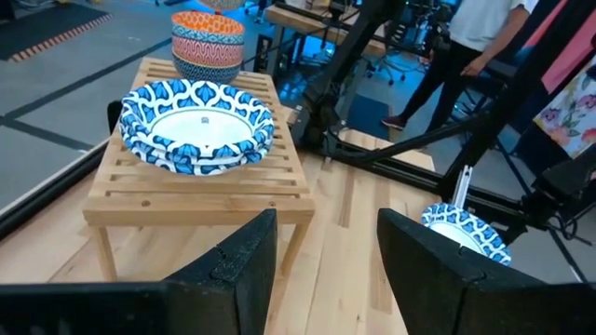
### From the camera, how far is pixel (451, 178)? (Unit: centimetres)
75.7

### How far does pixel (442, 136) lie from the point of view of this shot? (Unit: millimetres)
704

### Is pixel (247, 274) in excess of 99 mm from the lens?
Nope

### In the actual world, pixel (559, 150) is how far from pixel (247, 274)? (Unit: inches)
144.1

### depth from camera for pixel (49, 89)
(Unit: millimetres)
2248

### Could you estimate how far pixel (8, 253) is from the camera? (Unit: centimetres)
42.2

